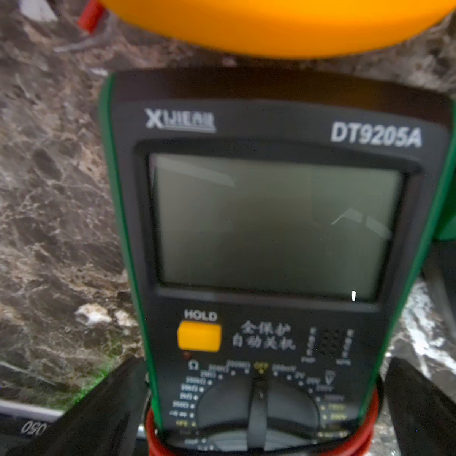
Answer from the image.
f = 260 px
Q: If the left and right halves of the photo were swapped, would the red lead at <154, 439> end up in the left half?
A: No.
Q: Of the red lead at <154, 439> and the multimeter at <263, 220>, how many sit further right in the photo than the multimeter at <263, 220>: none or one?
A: None.
